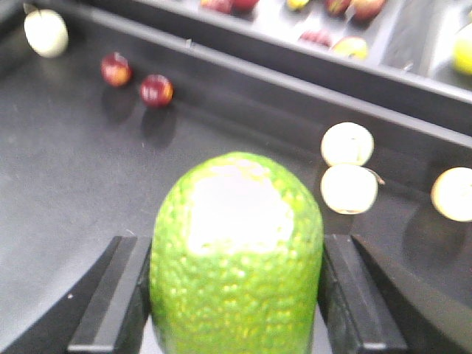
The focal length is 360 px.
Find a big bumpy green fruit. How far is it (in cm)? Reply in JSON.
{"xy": [236, 251], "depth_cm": 9.9}
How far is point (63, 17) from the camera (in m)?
0.829
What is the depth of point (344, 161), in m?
0.609
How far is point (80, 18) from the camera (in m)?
0.813
